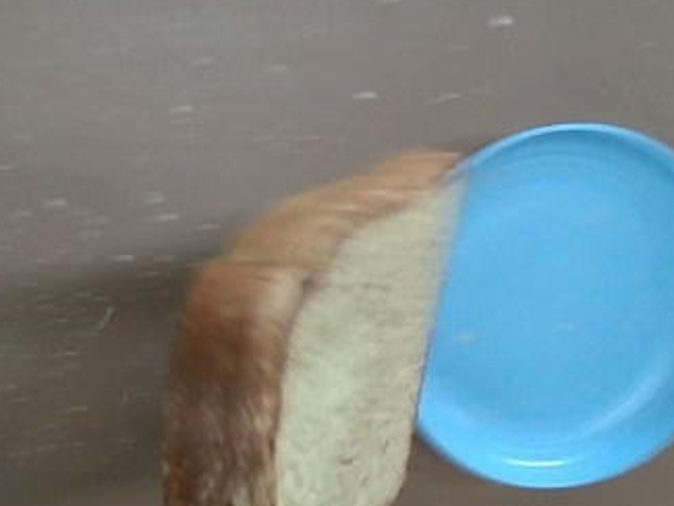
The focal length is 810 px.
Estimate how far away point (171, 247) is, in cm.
41.2
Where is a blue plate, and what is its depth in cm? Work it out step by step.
Pixel: (590, 314)
Edge pixels: (560, 486), (620, 128)
Span in the image = √((620 - 560)² + (486 - 128)²) = 363 px
True span ≈ 19.6 cm
Distance = focal length × true span / span in the image = 810 × 19.6 / 363 = 43.7 cm
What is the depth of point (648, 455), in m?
0.45
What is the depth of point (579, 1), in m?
0.42
